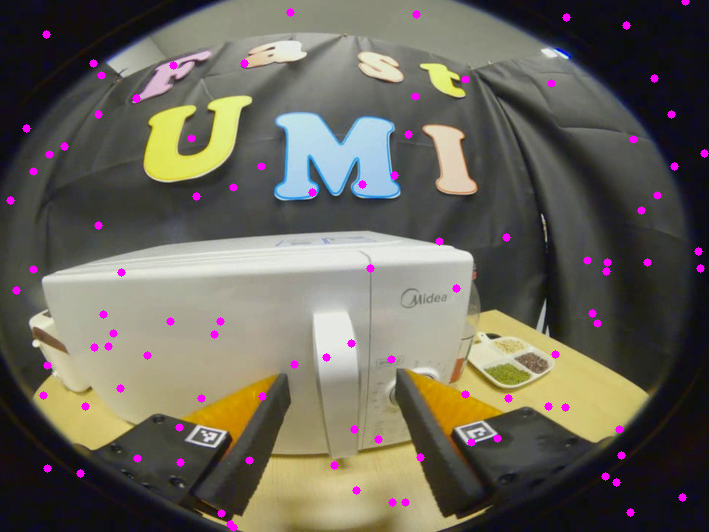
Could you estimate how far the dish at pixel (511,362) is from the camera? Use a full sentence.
The dish at pixel (511,362) appears at a camera distance of 338 mm.
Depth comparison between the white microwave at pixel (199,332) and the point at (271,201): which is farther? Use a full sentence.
Out of the white microwave at pixel (199,332) and the point at (271,201), the one further from the camera is the point at (271,201).
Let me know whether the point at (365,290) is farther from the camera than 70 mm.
yes
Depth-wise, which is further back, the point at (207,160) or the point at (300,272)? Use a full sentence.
Between the point at (207,160) and the point at (300,272), the object deeper in the scene is the point at (207,160).
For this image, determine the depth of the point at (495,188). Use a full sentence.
The z-distance from the camera to the point at (495,188) is 735 mm.
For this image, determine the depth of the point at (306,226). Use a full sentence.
In camera coordinates, the point at (306,226) has a depth of 599 mm.
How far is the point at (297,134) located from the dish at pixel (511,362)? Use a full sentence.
The Euclidean distance from the point at (297,134) to the dish at pixel (511,362) measures 815 mm.
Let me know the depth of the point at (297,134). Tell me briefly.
The point at (297,134) sits 567 mm from the camera.
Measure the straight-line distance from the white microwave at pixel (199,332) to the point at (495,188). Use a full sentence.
The straight-line distance between the white microwave at pixel (199,332) and the point at (495,188) is 964 mm.
